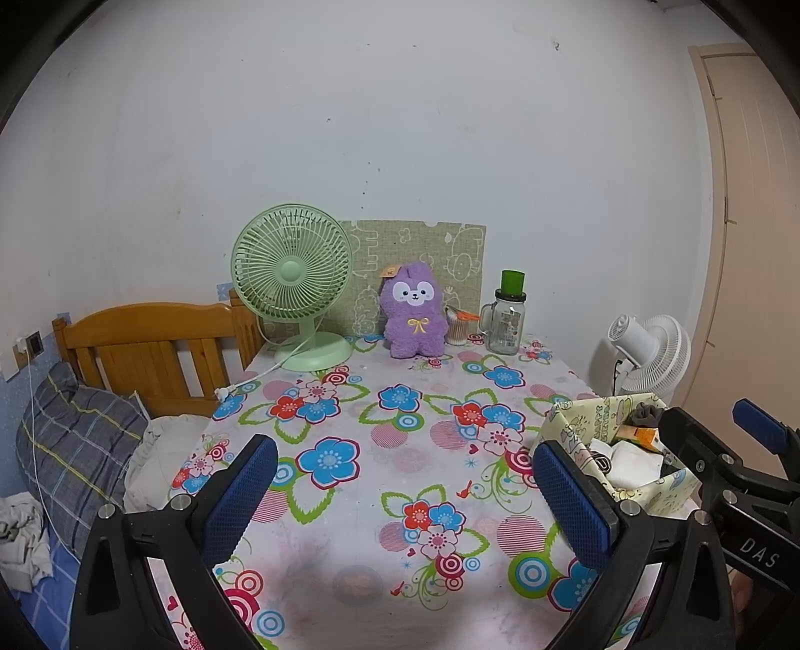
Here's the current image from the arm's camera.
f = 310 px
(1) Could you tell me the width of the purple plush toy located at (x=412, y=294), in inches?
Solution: 4.8in.
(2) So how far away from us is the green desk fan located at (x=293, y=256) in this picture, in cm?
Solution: 46.6cm.
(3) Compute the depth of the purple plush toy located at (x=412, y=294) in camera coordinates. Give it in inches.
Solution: 26.0in.
